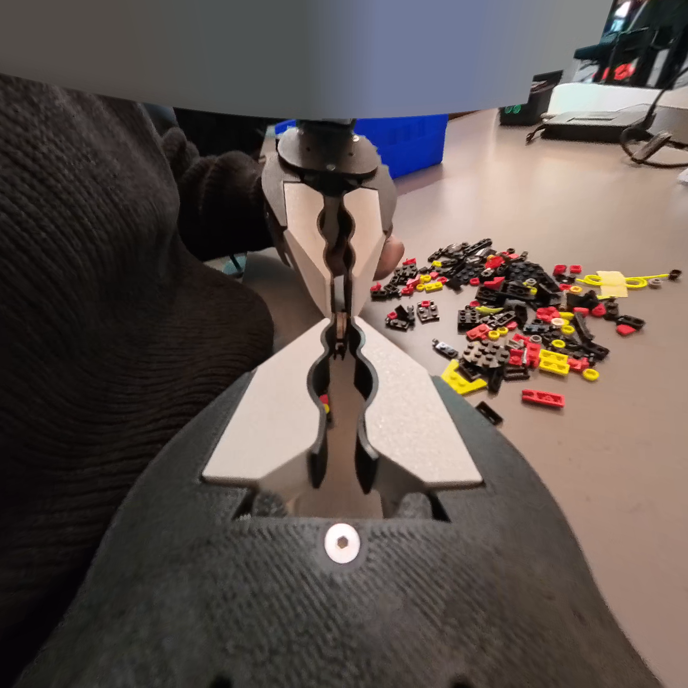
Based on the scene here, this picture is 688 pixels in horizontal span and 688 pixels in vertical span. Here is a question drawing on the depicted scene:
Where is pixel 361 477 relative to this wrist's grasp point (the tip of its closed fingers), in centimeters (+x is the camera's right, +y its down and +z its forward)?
(0.5, 5.2, -7.2)

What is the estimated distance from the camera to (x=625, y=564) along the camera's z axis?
130 mm

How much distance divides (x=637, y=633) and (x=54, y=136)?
33.0 centimetres

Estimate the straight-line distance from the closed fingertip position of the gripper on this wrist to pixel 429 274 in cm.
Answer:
19.1

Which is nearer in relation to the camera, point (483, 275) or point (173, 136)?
point (483, 275)

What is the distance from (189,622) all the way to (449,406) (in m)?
0.070

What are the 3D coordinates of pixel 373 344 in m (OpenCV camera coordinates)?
(0.011, 0.000, 0.110)

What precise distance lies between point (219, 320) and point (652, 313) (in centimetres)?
32.8

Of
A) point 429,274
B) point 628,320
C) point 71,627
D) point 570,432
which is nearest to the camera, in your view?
point 71,627

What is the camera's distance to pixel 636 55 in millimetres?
1734

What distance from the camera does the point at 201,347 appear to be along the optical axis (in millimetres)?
198

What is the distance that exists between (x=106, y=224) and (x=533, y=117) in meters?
0.699

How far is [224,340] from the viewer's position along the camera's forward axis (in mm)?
206

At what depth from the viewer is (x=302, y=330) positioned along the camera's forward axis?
0.294 m

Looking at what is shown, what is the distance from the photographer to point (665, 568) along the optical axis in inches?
4.98

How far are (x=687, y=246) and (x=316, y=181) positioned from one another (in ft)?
1.058

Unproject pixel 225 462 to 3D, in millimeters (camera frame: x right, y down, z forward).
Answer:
(-27, 27, 67)

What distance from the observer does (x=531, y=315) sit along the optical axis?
23.9cm

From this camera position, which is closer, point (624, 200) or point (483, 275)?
point (483, 275)

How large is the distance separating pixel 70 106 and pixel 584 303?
0.355 meters

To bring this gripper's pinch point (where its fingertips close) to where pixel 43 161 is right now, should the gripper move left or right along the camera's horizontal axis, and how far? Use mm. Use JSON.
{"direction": "left", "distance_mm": 129}

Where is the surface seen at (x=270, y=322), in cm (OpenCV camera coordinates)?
(-6.5, -1.9, 25.2)

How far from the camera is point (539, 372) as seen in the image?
0.204 metres

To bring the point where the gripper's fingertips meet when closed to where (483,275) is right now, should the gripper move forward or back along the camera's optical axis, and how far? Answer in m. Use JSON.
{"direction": "forward", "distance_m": 0.121}

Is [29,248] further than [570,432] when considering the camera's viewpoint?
No

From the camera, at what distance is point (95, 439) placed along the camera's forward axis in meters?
0.137

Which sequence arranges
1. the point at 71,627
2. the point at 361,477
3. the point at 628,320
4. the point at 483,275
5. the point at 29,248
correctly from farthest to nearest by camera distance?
the point at 483,275
the point at 628,320
the point at 29,248
the point at 361,477
the point at 71,627
